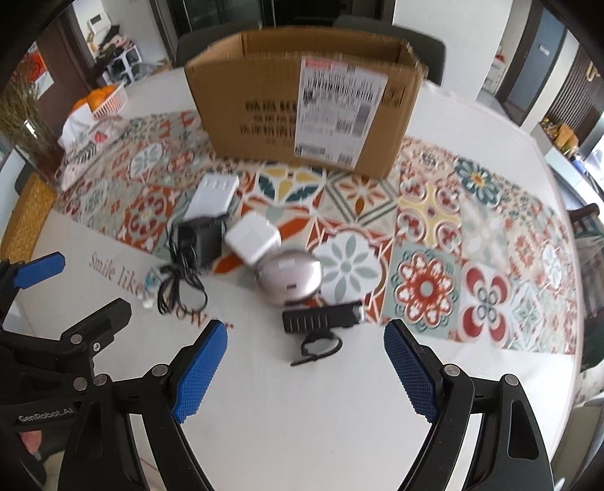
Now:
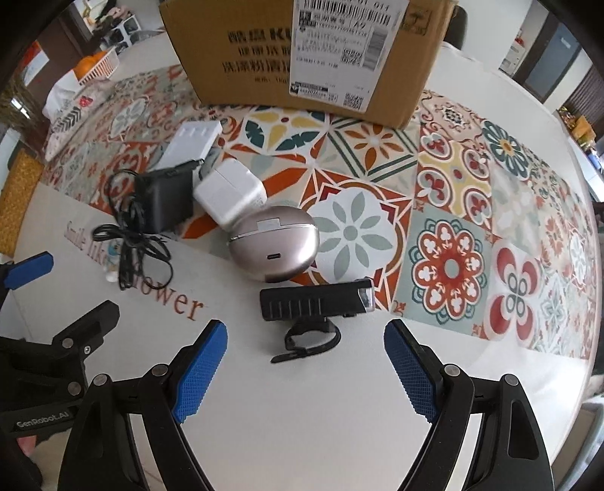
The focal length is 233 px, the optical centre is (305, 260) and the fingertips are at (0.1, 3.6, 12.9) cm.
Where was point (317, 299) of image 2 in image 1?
[324, 315]
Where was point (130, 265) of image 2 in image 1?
[168, 294]
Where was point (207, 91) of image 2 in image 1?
[223, 146]
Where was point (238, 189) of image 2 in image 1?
[261, 236]
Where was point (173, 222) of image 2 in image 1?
[207, 261]
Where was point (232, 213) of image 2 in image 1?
[257, 255]
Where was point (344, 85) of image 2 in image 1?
[338, 147]
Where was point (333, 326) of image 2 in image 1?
[336, 336]
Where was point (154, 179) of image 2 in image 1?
[197, 229]
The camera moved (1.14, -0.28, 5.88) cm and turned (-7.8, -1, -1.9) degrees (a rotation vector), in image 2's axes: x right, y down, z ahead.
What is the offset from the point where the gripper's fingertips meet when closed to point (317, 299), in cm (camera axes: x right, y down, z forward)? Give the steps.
Same point in image 1: (324, 315)
Lens distortion: too large to triangulate
Depth by eye ≈ 14.1 cm
Right of the camera = (x - centre x) · depth / focal length = (317 - 305) · 14.1 / 233 = 0.7 cm
Down from the camera = (y - centre y) · depth / focal length = (299 - 260) · 14.1 / 233 = 2.4 cm
From the fingertips = (right, down, depth) - fingertips = (0.7, 2.4, 14.1) - (0.1, 3.6, 12.9) = (0.6, -1.2, 1.2) cm
Would closing now pinch that exact spot? maybe
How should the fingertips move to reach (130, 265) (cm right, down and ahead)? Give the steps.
Same point in image 1: (168, 294)
Lens distortion: too large to triangulate
Depth by eye ≈ 13.7 cm
Right of the camera ≈ -13.0 cm
Down from the camera ≈ 0.4 cm
From the fingertips = (right, down, depth) - fingertips = (-13.0, 0.4, 13.7) - (0.1, 3.6, 12.9) = (-13.1, -3.2, 0.8) cm
Would closing now pinch that exact spot? no
